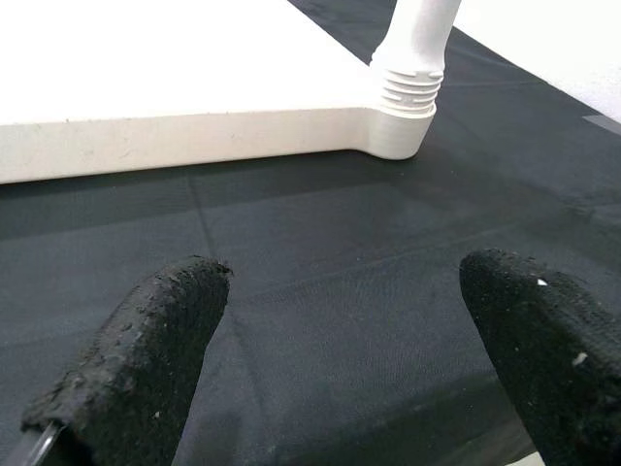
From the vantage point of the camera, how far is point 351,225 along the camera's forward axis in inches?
9.74

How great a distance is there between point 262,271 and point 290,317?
0.106 ft

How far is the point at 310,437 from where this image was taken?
0.514 ft

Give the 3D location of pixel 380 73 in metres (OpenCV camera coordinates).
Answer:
(0.045, -0.108, 0.266)

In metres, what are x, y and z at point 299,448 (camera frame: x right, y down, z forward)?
(-0.005, 0.083, 0.153)

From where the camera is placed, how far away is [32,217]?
8.44 inches

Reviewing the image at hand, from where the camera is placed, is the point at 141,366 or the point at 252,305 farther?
the point at 252,305

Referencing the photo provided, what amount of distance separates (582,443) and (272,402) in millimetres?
122

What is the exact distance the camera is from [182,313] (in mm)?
77

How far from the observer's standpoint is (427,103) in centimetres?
27.6

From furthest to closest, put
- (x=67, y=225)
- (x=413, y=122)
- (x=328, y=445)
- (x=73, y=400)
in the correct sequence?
(x=413, y=122), (x=67, y=225), (x=328, y=445), (x=73, y=400)

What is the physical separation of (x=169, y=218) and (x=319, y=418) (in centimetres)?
13.7

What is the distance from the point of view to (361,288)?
0.696ft

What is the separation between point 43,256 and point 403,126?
0.233 metres

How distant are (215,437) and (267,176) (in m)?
0.167

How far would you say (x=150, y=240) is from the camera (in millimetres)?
215

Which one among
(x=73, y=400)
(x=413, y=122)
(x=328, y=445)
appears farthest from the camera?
(x=413, y=122)

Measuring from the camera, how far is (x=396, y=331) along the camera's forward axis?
19.6cm

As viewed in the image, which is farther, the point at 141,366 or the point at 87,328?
the point at 87,328

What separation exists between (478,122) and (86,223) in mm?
353

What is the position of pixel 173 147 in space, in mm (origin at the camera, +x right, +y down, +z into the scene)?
(-88, -55, 248)

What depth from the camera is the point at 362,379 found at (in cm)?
17.6
